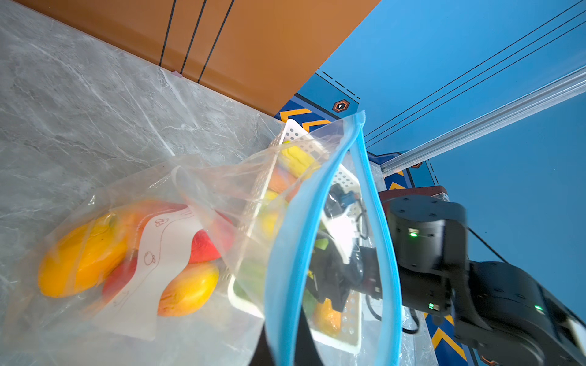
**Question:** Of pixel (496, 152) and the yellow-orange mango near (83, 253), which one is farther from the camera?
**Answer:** pixel (496, 152)

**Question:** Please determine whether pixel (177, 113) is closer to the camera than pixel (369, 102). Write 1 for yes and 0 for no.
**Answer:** 1

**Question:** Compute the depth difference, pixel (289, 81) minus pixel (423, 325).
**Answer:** -7.1 inches

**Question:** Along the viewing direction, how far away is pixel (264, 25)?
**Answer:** 14.1 inches

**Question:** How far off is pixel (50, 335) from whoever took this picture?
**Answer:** 7.8 inches

